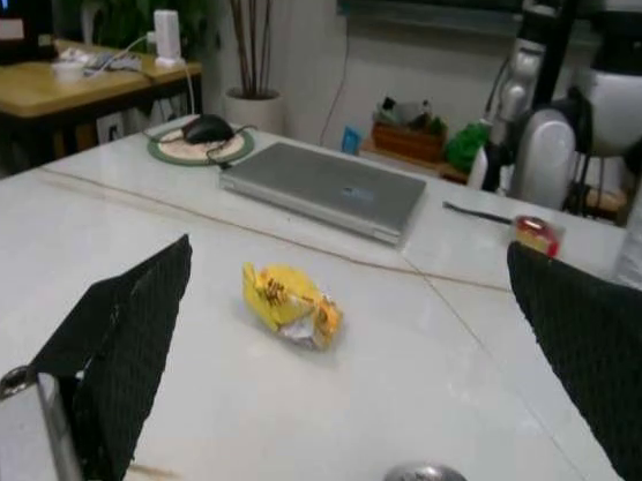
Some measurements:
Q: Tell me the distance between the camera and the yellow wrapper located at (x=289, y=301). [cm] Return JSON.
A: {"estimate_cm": 36.2}
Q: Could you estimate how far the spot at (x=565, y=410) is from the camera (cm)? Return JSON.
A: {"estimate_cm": 33.8}
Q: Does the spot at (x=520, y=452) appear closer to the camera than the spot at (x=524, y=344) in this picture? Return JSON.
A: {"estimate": true}
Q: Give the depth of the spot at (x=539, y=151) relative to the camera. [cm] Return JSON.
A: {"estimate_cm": 72.5}
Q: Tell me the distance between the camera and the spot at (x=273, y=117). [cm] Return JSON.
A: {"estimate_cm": 241.3}
